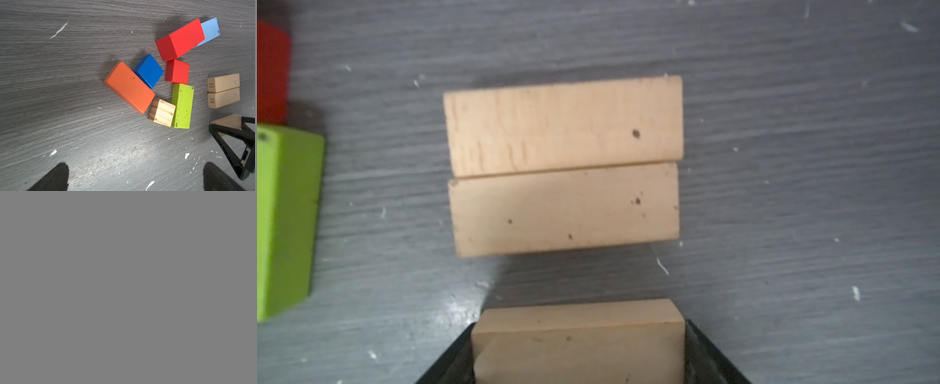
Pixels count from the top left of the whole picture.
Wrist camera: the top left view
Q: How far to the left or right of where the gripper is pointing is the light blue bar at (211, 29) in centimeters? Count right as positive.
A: 12.8
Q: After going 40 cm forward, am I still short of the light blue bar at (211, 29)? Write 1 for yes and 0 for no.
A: 0
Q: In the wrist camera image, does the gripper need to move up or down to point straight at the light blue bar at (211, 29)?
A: up
